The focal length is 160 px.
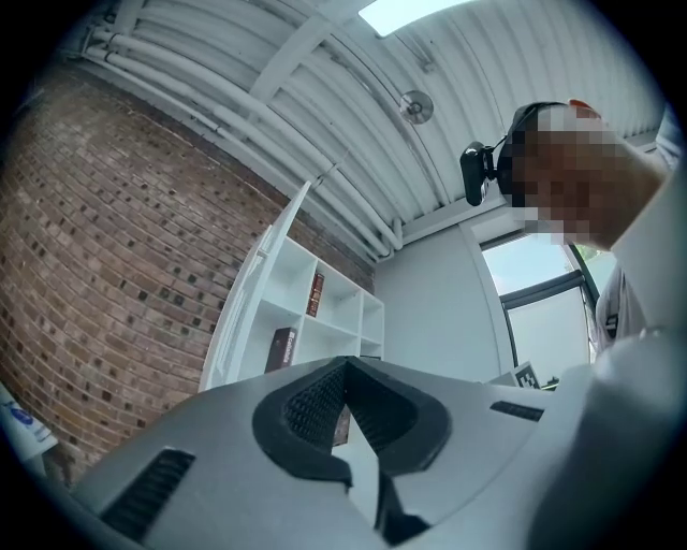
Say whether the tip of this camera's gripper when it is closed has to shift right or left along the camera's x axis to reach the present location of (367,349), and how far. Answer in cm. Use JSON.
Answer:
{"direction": "right", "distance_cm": 17.7}

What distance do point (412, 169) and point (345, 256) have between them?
40.13 inches

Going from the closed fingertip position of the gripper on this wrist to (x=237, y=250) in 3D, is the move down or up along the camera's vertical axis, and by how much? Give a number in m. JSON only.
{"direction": "up", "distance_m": 0.199}

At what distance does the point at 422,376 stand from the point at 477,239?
1.886m

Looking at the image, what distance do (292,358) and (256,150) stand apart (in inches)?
52.73

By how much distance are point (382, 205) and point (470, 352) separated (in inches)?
60.46

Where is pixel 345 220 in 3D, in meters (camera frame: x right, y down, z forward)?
(0.023, -0.497, 1.399)

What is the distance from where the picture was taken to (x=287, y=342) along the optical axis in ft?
1.961

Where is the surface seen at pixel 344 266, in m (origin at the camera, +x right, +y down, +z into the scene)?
(0.014, -0.087, 1.486)

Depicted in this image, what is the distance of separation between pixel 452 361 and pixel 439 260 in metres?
0.879

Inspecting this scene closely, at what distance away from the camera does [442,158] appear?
3.502ft

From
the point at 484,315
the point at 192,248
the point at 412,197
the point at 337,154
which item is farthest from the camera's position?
the point at 412,197

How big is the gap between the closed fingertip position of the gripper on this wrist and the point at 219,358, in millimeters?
502

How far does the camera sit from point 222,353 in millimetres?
392

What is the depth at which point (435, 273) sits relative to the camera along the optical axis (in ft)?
4.452

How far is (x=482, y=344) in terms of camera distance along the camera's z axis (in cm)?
86.7

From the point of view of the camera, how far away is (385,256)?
165.2 centimetres

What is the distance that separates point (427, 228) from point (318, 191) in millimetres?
1116

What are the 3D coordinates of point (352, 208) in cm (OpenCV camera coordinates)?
(9.6, -63.9, 146.1)

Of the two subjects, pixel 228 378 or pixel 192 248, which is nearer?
pixel 228 378

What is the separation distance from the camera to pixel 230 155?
0.899 metres

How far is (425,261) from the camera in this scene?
1480mm

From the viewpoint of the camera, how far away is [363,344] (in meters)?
1.085

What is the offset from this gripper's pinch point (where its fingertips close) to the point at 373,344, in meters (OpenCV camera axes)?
(0.205, 0.420, 0.959)

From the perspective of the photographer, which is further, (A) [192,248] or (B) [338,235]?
(B) [338,235]

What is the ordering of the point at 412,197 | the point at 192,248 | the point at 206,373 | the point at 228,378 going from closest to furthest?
the point at 228,378 → the point at 206,373 → the point at 192,248 → the point at 412,197

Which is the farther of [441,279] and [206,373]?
[441,279]
